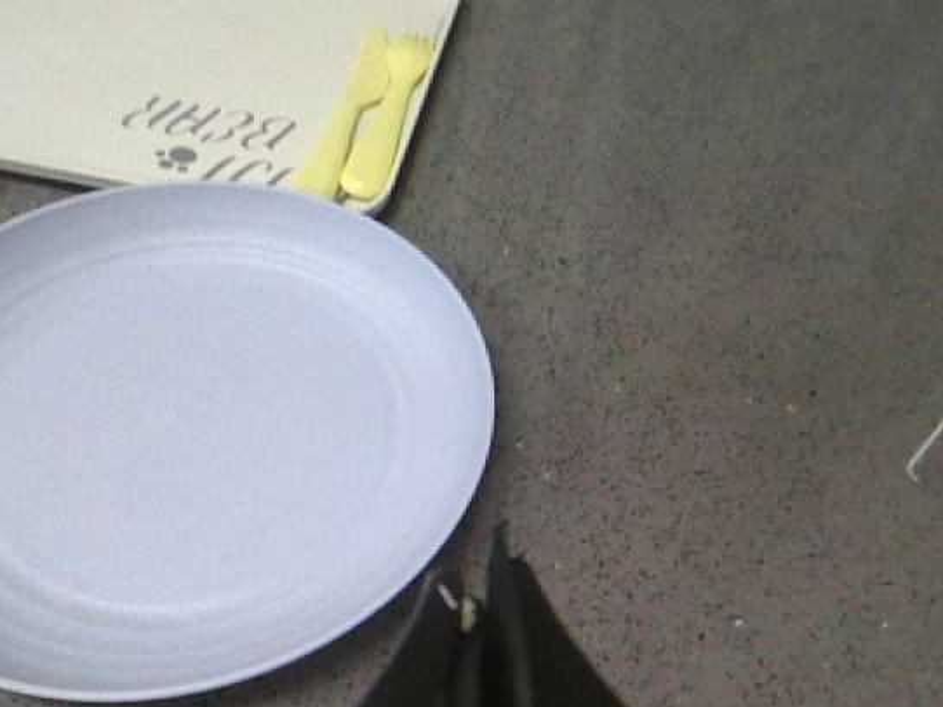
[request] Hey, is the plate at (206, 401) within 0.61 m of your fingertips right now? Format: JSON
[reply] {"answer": true}
